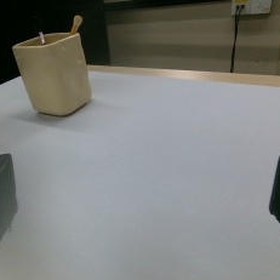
Q: Is the breadth of the cup at column 53, row 73 smaller than 7 cm? (yes/no)
A: No.
Q: Estimate how far from the lens the cup at column 53, row 73 is.
A: It's 37.1 cm away.
